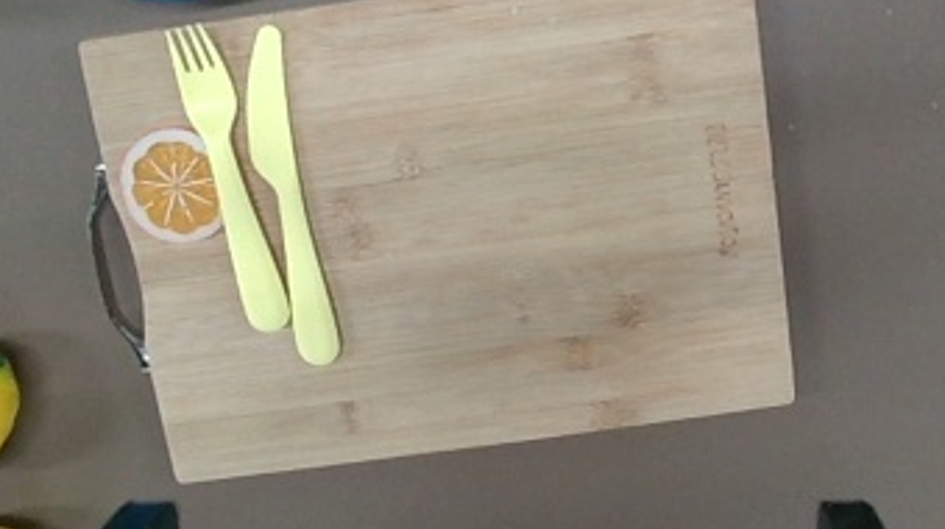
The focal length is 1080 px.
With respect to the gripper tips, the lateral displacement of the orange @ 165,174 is 0.19 metres left.
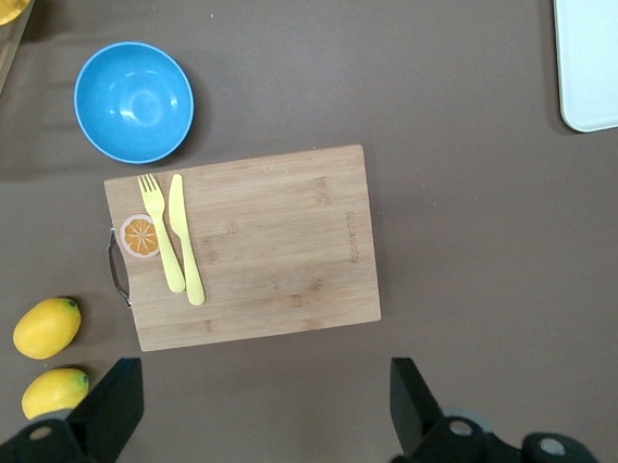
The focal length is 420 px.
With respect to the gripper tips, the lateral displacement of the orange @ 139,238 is 0.19 metres left.
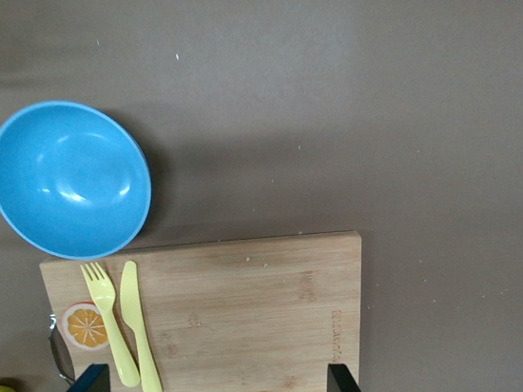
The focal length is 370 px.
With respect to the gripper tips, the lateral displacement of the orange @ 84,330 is 0.16 metres left.
